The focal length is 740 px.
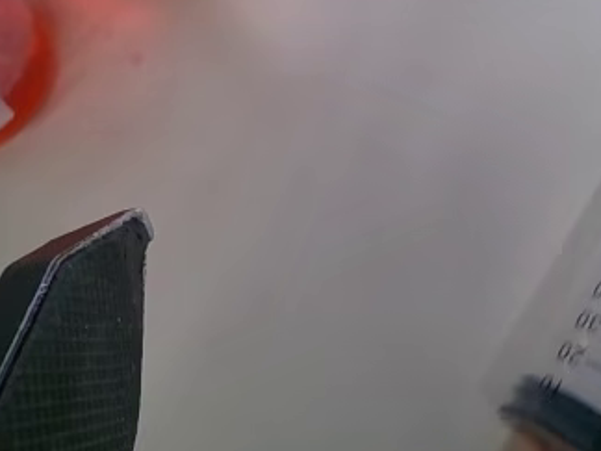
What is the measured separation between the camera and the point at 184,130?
21.6 cm

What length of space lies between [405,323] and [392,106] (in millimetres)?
63

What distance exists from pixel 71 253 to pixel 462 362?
13.4 cm

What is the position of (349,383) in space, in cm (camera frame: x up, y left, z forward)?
(-4.0, -1.3, 19.4)

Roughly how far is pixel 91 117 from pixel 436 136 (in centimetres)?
10.2

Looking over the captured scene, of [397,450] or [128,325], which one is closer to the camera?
[128,325]

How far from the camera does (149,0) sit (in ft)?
0.747

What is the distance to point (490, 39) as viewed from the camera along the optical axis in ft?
0.717

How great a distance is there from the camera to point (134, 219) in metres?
0.101

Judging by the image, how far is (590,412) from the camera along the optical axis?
0.171 meters

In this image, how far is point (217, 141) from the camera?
215 mm

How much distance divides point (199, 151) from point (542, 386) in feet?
0.368

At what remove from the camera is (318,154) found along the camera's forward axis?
212 millimetres

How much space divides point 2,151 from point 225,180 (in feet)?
0.215

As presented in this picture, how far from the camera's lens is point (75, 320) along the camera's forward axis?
0.078 metres

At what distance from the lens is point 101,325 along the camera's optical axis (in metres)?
0.084

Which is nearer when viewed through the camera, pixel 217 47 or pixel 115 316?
pixel 115 316

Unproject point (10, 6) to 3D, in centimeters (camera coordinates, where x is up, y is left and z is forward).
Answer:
(6.6, 8.7, 21.7)

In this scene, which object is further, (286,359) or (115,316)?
(286,359)

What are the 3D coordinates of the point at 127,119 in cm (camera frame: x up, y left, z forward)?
(3.2, 5.1, 21.7)

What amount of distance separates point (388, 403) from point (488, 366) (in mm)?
28
